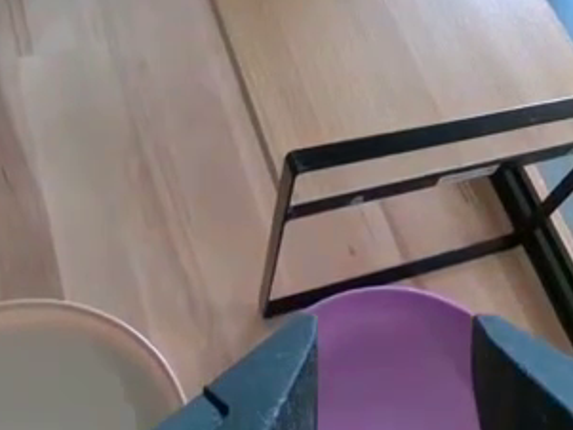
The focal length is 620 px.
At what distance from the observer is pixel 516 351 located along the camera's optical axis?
0.08 m

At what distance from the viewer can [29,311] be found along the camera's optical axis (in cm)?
37.8

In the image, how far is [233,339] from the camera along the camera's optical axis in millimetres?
397

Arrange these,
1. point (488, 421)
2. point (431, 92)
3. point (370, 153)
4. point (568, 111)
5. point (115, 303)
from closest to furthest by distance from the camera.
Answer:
point (488, 421) → point (370, 153) → point (568, 111) → point (431, 92) → point (115, 303)

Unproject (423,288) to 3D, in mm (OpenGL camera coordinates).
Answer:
(98, -52, -430)

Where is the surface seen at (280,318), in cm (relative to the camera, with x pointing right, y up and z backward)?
(-0.3, -6.8, -40.8)

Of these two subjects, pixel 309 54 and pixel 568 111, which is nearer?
pixel 568 111

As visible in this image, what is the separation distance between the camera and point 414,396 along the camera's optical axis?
38.8cm

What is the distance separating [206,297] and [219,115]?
0.475 ft

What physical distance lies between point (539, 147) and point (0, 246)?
0.33 meters

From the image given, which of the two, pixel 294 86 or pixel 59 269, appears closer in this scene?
pixel 294 86

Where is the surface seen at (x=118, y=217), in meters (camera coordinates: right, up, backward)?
(-0.111, -0.002, -0.426)

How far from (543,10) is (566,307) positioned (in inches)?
8.09

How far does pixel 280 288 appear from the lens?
0.42 m

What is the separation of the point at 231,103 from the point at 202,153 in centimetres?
5.0

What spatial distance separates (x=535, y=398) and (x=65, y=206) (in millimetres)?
392

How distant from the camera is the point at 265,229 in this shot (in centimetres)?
43.6

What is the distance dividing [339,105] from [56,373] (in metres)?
0.23

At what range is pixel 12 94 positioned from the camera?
0.46 metres

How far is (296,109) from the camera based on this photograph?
30.4 centimetres

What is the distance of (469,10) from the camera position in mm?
350

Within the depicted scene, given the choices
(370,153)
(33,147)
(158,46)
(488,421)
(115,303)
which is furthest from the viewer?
(158,46)

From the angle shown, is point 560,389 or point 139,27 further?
point 139,27
